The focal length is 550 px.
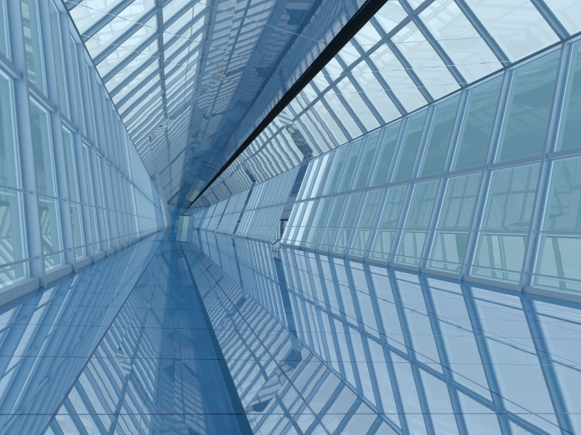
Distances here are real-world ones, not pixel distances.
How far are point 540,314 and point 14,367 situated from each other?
17.8 feet

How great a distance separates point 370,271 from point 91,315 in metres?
8.53

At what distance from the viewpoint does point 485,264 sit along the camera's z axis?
3667 cm

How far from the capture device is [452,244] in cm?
3513

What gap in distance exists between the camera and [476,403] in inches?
116

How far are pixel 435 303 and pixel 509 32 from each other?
477 centimetres

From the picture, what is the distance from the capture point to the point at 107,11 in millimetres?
9484

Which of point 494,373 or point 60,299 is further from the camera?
point 60,299

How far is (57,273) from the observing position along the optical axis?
286 inches

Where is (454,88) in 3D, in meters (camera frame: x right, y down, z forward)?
(4.22, -3.17, 13.75)

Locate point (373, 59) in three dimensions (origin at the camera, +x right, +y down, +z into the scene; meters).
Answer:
(1.49, -2.74, 9.54)

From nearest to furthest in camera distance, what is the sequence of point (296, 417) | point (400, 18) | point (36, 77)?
1. point (296, 417)
2. point (400, 18)
3. point (36, 77)

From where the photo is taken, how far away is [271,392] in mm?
2916

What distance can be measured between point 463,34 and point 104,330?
6996 mm

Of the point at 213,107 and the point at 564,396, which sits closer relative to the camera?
the point at 564,396

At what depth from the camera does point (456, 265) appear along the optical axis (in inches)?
1386

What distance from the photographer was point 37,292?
19.5 ft

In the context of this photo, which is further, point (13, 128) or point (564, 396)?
point (13, 128)

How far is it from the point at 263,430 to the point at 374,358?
1538mm

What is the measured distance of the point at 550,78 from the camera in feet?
141

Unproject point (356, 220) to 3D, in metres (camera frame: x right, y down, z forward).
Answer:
(2.24, 0.07, 19.54)

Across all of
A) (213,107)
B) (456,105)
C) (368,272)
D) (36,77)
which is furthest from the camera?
(456,105)

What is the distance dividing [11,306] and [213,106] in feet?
35.5
